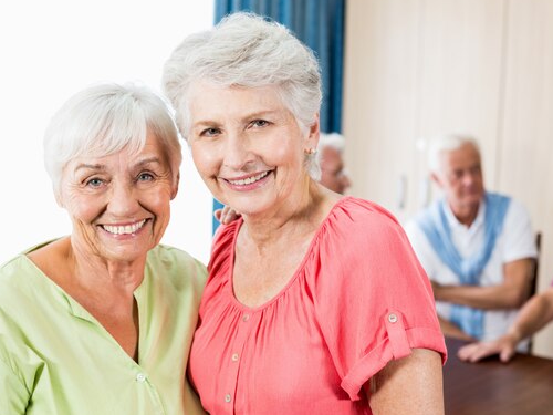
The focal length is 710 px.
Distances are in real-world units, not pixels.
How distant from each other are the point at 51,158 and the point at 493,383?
1.32m

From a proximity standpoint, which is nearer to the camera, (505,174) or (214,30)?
(214,30)

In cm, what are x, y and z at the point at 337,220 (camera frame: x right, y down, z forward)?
(11, 2, 129)

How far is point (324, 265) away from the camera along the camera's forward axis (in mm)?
1265

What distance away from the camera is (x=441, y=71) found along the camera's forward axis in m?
4.03

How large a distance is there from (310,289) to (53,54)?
2124 millimetres

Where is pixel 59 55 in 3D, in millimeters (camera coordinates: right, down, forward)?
(-920, -642, 2993)

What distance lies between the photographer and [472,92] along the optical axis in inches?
154

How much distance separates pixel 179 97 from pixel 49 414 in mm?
606

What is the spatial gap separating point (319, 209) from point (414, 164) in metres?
2.92

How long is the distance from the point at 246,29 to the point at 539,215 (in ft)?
9.51

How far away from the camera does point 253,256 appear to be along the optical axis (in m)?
1.46

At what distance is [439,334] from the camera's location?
1164 millimetres

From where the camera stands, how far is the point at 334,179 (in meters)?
3.30

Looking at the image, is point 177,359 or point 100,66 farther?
point 100,66

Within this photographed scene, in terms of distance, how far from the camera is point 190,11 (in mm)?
3579

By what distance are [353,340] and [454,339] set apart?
4.07 ft

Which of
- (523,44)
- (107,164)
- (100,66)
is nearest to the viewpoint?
(107,164)

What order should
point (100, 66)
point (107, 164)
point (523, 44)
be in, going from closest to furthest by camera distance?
point (107, 164) < point (100, 66) < point (523, 44)

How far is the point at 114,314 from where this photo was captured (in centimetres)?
139

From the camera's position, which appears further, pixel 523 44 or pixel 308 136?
pixel 523 44

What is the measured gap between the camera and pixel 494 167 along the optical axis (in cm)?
387

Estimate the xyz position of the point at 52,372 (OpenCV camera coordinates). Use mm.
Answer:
(-383, 282, 1216)
